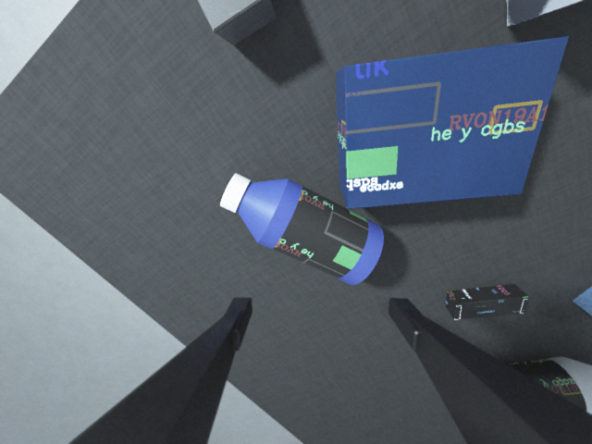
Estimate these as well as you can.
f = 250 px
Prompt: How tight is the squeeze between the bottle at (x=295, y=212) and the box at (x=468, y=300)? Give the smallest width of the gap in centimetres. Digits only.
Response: 12.6

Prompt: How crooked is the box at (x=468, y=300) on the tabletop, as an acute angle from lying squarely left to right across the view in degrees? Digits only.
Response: 11

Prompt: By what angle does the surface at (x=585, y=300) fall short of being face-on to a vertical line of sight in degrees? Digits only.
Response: 90

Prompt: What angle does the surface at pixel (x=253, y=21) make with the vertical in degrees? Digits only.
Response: 0

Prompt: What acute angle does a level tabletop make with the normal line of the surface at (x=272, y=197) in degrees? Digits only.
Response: 36

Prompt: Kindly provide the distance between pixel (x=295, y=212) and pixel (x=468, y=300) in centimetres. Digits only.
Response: 21.7

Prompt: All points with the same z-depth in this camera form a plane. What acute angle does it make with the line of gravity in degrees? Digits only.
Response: 63

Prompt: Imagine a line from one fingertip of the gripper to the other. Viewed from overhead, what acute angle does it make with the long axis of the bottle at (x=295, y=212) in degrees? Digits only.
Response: 27

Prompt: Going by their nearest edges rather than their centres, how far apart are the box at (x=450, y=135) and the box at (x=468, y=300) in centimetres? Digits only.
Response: 13.2

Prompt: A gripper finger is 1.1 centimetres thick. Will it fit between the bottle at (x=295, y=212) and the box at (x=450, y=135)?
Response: nope

